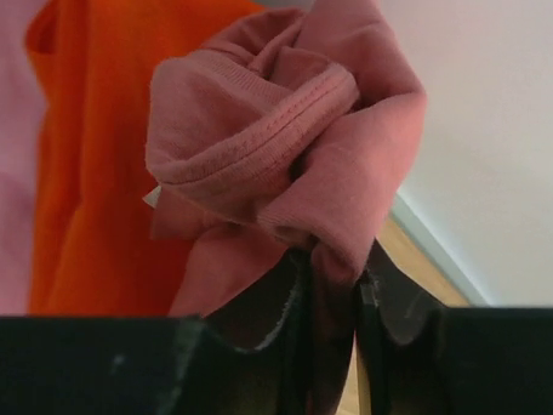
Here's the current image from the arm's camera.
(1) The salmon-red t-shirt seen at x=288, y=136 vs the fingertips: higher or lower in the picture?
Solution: Higher.
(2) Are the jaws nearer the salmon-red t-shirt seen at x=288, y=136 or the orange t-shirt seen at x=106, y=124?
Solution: The salmon-red t-shirt.
